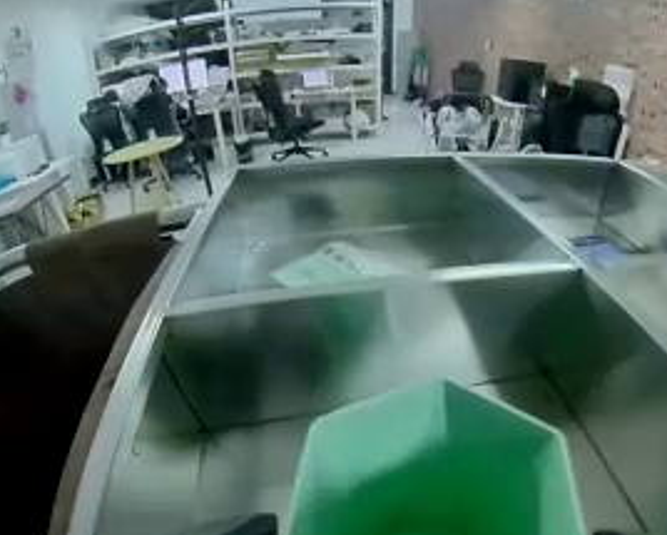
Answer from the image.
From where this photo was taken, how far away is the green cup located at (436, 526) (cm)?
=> 10.0 centimeters
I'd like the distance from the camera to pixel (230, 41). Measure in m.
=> 4.891 meters
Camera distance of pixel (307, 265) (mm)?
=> 298 millimeters
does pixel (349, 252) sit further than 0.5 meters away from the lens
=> No
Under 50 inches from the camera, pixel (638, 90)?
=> No
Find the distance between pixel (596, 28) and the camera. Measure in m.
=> 2.737 meters
